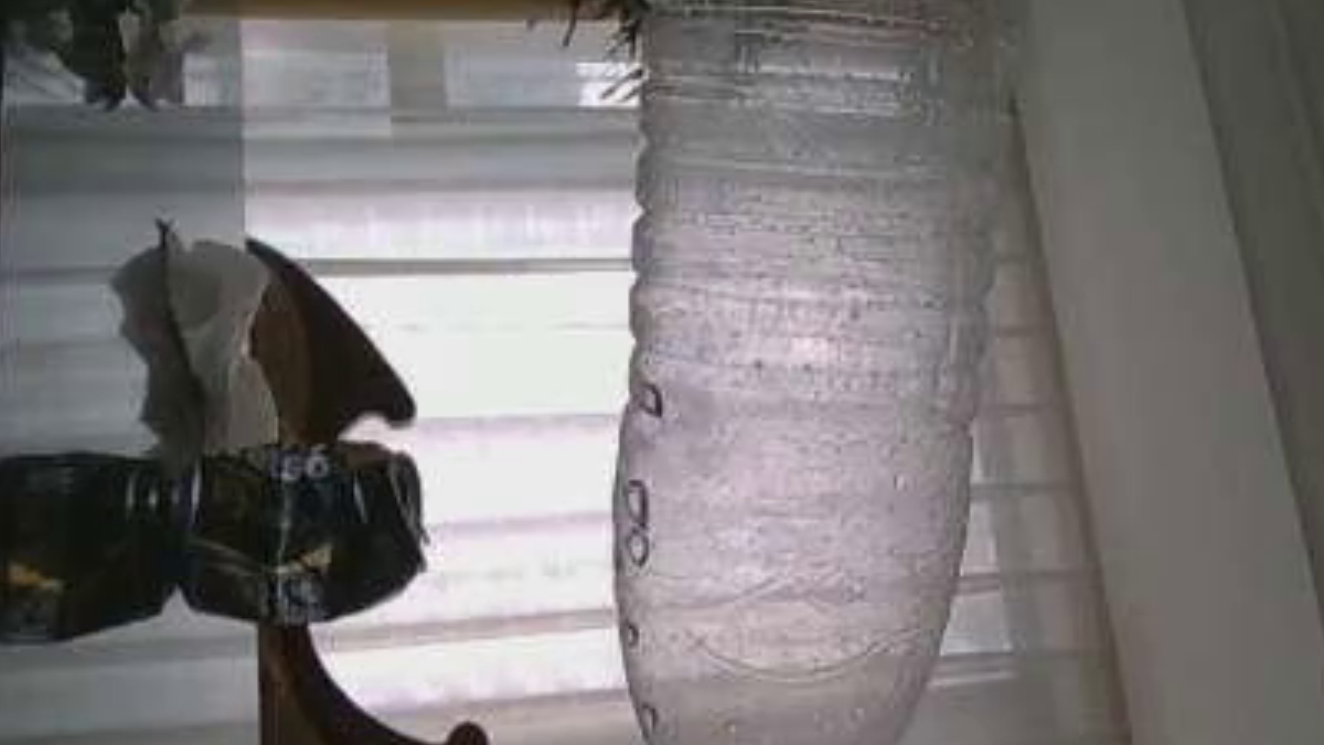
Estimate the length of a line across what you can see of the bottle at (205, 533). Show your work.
Actual size ≈ 6.3 cm
Edges: (203, 458), (209, 610)
Size in the image = √((209 - 203)² + (610 - 458)²) = 152 px
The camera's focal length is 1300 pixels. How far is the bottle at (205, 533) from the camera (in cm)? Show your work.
Distance from the camera = focal length · actual size / size in the image = 1300 · 6.3 / 152 = 53.9 cm
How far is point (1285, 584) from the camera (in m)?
2.067
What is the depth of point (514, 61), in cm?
294.9
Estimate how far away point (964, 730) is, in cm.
276.2
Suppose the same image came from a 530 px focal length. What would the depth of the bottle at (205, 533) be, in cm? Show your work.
Distance from the camera = focal length · actual size / size in the image = 530 · 6.3 / 152 = 22.0 cm
